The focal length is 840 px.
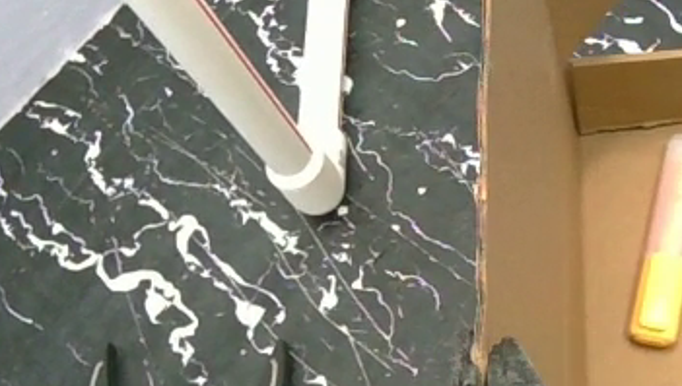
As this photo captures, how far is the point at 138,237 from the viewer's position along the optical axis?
0.55m

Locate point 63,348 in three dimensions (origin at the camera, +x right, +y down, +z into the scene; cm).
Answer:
(-16.2, 9.4, 53.1)

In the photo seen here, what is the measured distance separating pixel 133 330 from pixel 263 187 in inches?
4.49

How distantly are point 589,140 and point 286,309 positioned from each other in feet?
0.64

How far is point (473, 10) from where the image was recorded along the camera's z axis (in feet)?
1.78

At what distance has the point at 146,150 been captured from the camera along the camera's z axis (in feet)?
1.91

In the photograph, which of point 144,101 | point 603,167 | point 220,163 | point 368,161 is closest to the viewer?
point 603,167

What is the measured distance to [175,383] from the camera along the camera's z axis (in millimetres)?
494

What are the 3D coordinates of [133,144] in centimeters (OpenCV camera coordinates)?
(-13.2, -3.1, 58.8)

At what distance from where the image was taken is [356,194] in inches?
20.02

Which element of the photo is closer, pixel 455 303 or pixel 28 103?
pixel 455 303

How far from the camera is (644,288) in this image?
0.40m

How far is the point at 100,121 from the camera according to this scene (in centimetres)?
60.8

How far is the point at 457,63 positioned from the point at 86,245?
260mm

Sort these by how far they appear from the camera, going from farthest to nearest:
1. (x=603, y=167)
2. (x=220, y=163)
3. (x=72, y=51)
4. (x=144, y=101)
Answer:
1. (x=72, y=51)
2. (x=144, y=101)
3. (x=220, y=163)
4. (x=603, y=167)

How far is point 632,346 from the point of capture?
0.40 m

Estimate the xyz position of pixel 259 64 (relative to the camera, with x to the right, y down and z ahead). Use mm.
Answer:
(-50, -84, 582)

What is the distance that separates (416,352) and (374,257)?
0.211ft

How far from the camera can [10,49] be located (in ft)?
2.03

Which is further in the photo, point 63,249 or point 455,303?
point 63,249

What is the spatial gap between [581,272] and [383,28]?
22.3cm

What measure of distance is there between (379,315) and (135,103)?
0.24 metres
